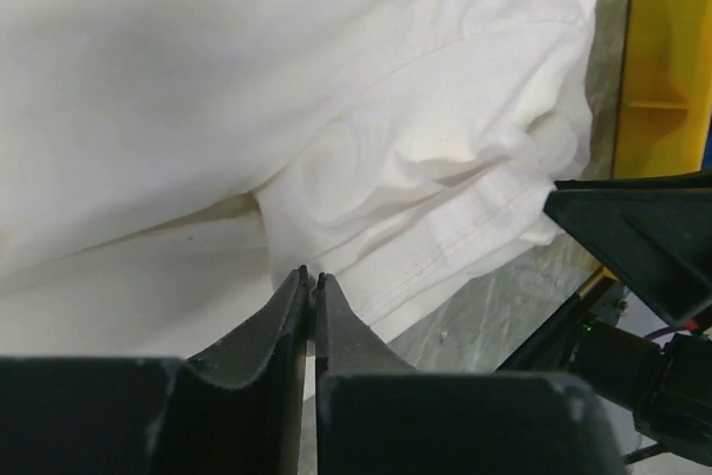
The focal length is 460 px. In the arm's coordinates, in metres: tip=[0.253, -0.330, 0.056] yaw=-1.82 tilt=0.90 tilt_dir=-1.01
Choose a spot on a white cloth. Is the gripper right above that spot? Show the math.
White cloth: at (387, 89)
Going straight down, the gripper lands at: (247, 250)
Gap right in the image ≈ 0.063 m
Gap up in the image ≈ 0.061 m
Image right, in the arm's axes = (cos(yaw), sin(yaw)) = (cos(-1.82), sin(-1.82)) = (-0.247, -0.969)
Image up, in the arm's axes = (-sin(yaw), cos(yaw)) = (0.969, -0.247)
Move = gap right × image right + gap up × image up = 0.063 × (-0.247, -0.969) + 0.061 × (0.969, -0.247) = (0.044, -0.076) m
New position = tip + move = (0.253, -0.330) + (0.044, -0.076) = (0.297, -0.406) m
Distance to move = √(0.044² + (-0.076)²) = 0.088 m
Lined up (within 0.02 m)? 0.088 ≥ 0.02, so no
